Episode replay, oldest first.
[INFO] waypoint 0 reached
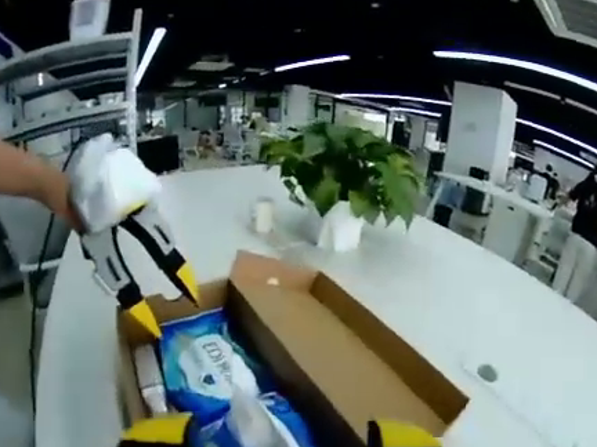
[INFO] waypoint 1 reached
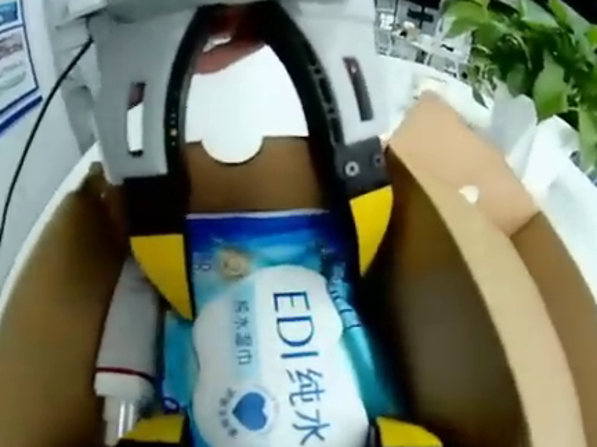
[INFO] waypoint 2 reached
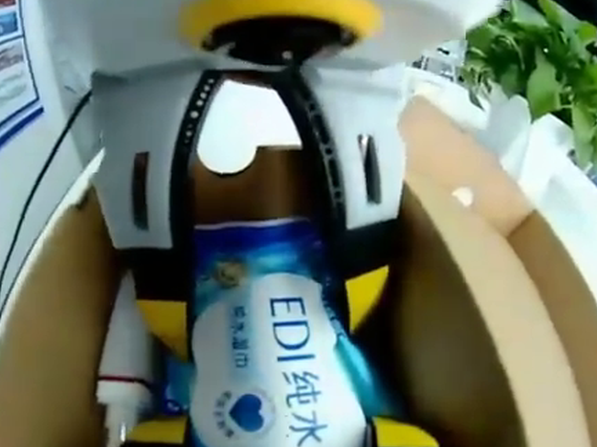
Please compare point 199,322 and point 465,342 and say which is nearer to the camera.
point 465,342
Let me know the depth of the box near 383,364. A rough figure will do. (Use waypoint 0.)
roughly 32 cm
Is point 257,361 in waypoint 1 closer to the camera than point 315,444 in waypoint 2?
nope
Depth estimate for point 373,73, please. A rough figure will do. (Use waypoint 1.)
roughly 10 cm
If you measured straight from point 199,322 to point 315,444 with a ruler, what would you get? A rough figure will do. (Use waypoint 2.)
roughly 8 cm
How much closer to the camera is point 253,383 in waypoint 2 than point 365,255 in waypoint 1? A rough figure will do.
2 cm
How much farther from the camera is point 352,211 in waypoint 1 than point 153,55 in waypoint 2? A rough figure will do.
5 cm
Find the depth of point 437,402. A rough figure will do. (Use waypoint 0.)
roughly 25 cm
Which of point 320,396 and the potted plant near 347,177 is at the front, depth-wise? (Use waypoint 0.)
point 320,396
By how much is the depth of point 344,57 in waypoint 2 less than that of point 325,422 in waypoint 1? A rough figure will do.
2 cm
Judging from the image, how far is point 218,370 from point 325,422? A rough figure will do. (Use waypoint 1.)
roughly 5 cm
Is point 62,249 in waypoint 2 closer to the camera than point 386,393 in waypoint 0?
yep
